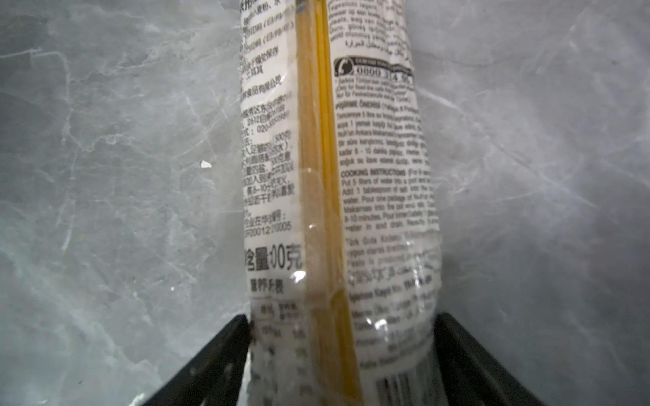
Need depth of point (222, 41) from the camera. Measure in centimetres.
About 13.0 centimetres.

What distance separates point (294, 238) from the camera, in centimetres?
About 7.5 centimetres.

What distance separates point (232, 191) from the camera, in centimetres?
About 11.7 centimetres.

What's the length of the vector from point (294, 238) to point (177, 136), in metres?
About 0.101 metres.

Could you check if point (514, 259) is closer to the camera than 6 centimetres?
No.

